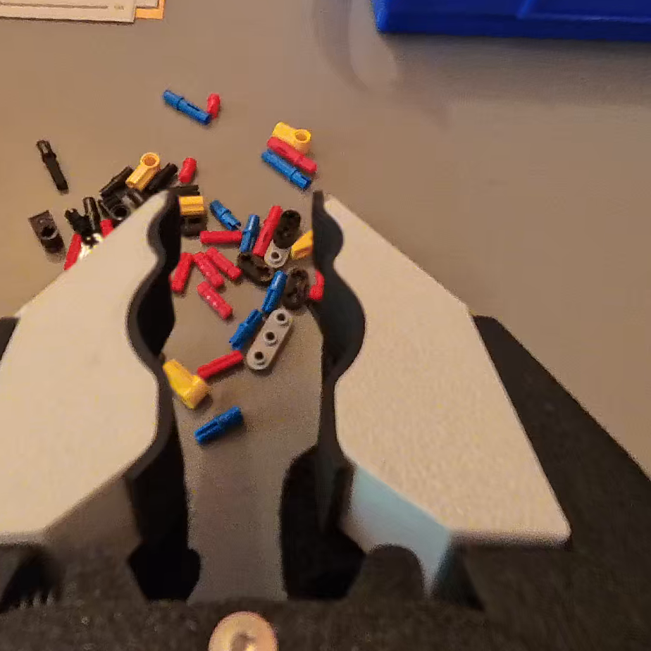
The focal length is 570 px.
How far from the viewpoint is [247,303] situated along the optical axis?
20.0 centimetres

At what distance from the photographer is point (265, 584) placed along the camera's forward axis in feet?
0.547

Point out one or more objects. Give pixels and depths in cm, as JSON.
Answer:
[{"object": "table", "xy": [566, 241], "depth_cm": 23.5}]

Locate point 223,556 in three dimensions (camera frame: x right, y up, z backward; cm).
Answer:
(-3.1, -6.3, -16.7)

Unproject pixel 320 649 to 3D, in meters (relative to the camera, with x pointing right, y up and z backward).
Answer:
(-0.001, -0.028, -0.054)

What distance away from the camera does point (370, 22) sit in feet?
0.900

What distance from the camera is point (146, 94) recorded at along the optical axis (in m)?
0.232

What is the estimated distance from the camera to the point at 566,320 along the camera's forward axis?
220mm

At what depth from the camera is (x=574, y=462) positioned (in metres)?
0.077

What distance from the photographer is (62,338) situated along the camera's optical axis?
8.5 cm

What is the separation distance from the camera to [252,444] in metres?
0.181
